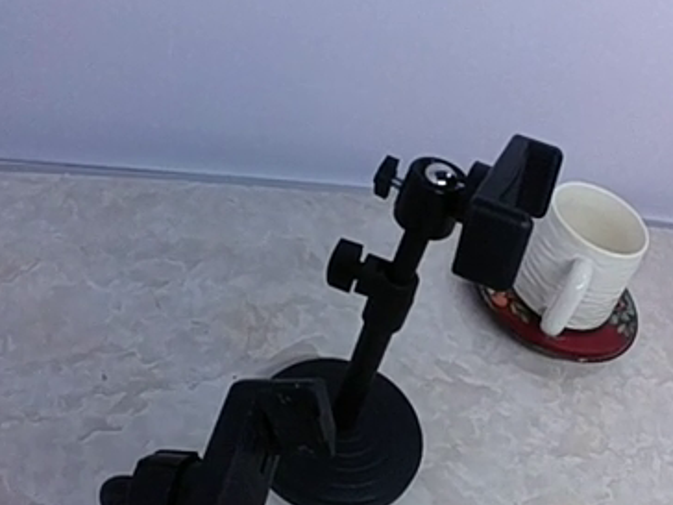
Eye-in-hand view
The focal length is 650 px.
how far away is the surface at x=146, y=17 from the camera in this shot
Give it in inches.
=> 19.0 in.
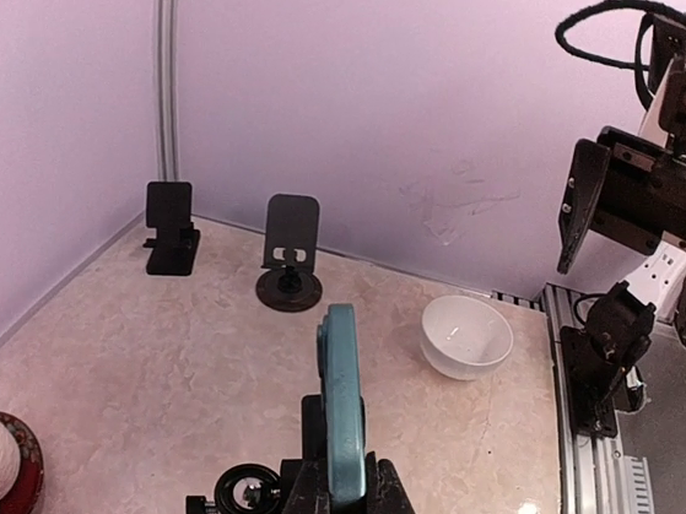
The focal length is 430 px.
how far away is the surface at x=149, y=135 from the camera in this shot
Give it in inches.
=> 28.0 in.
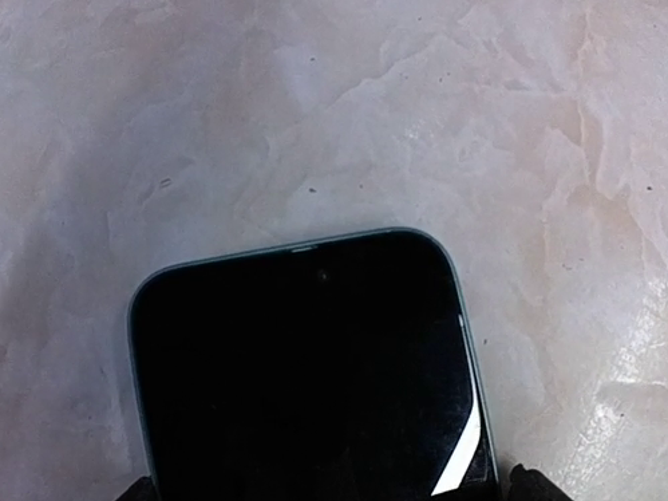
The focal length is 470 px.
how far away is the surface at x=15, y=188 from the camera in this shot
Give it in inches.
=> 5.1 in.
